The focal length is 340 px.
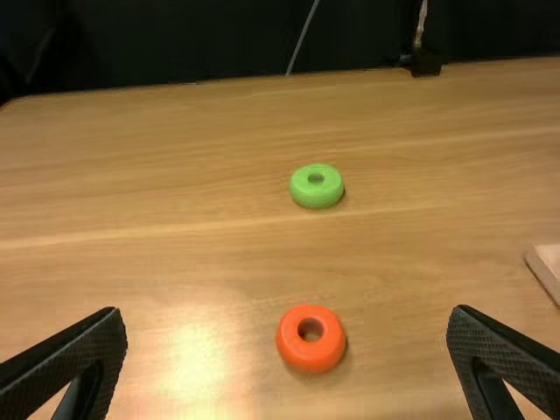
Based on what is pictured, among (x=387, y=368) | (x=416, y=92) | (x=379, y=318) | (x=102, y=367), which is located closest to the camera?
(x=102, y=367)

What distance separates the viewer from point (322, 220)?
1.019 ft

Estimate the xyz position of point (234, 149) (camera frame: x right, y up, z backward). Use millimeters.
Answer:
(-57, 71, -410)

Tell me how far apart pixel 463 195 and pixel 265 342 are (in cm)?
23.5

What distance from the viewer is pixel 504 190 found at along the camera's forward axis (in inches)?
13.04

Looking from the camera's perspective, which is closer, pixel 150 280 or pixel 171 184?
pixel 150 280

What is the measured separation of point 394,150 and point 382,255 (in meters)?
0.163

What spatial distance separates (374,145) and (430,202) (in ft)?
0.362

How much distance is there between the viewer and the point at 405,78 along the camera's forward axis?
1.821 ft

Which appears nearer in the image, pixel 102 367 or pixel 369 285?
pixel 102 367

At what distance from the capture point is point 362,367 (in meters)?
0.210

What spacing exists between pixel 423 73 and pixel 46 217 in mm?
556

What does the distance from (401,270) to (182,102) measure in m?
0.410

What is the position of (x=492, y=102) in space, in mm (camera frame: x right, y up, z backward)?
(293, 148, -475)

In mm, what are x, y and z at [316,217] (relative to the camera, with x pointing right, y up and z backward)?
(31, -8, -315)

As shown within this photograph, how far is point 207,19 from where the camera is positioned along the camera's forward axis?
56.2 cm

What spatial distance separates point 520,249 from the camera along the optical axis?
274mm

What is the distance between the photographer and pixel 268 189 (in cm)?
34.9

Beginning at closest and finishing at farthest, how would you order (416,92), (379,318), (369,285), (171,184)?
(379,318) < (369,285) < (171,184) < (416,92)

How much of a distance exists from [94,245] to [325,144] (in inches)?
10.49

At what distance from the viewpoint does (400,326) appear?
0.753 feet

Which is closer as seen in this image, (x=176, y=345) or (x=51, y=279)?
(x=176, y=345)

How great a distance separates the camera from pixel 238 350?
222mm
